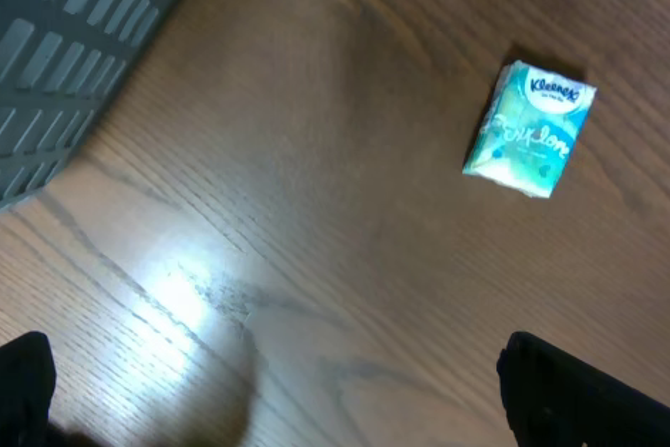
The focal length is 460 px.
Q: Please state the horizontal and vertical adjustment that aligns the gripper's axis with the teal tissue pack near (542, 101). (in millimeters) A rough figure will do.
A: 165 mm to the right / 2 mm up
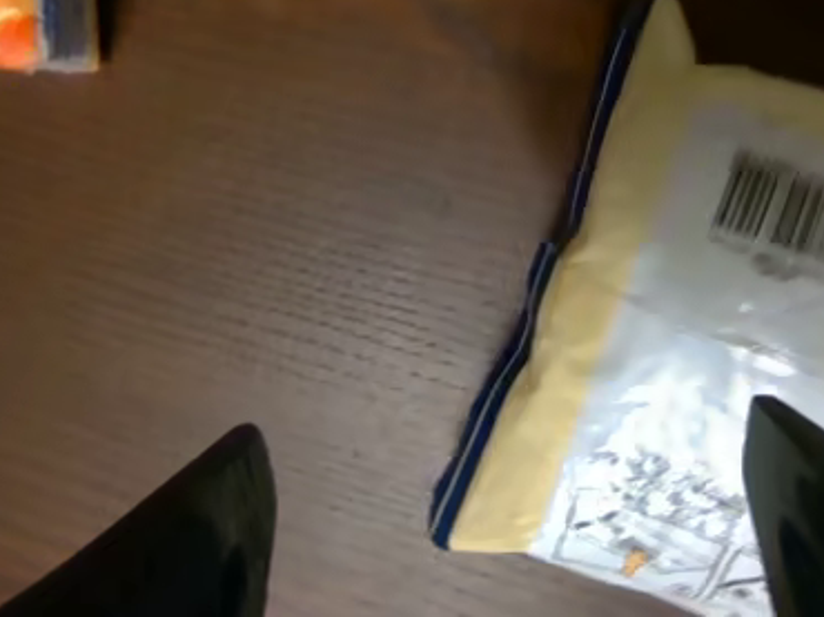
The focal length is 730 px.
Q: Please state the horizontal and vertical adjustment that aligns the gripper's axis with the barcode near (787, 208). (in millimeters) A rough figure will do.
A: 56 mm to the right / 16 mm up
